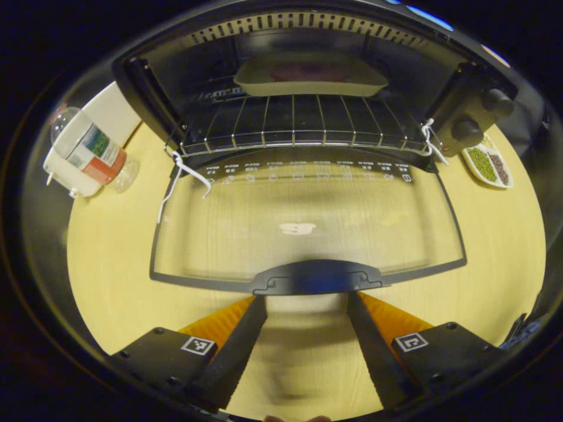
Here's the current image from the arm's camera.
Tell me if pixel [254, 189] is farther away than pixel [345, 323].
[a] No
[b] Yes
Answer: b
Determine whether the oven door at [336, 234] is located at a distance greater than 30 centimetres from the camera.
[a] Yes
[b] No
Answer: b
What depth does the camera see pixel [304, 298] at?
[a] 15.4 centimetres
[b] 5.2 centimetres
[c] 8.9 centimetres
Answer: a
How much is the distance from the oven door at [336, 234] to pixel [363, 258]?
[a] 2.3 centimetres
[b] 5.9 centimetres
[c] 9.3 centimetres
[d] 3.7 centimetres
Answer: d
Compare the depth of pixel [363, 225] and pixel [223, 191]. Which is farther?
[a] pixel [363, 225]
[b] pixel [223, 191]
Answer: b
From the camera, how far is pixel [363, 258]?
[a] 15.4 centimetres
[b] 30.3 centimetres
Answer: a
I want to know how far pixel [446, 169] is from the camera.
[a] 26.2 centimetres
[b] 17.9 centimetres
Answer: b
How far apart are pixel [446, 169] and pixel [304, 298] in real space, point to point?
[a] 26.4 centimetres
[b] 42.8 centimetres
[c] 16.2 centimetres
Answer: a
